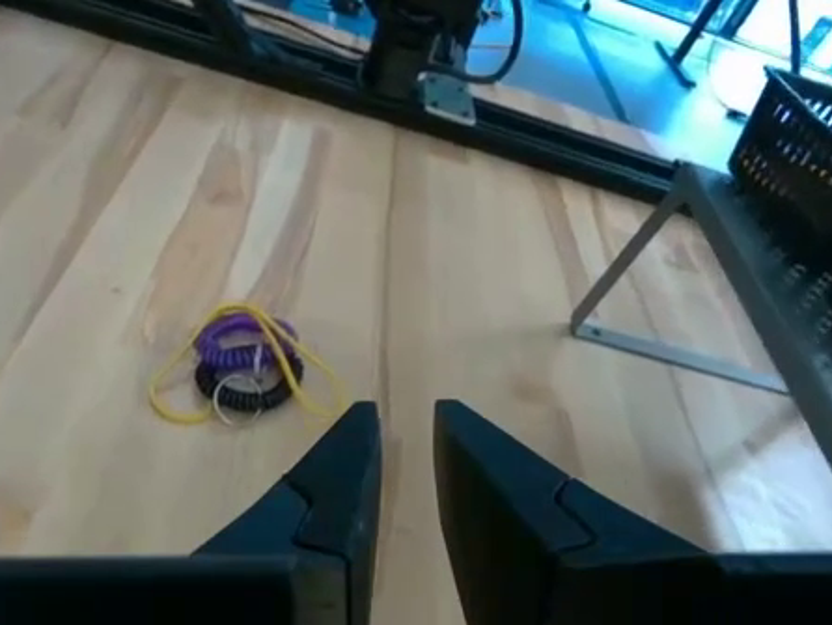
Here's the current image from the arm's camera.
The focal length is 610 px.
[request] Suppose the robot wants the black basket @ (801, 168) to leave its view as fast as possible. Should it rotate the camera left or right?
[reply] left
[request] Panning which way, right or left, would be a mistake if you want the black basket @ (801, 168) centred in the shot?
[reply] left
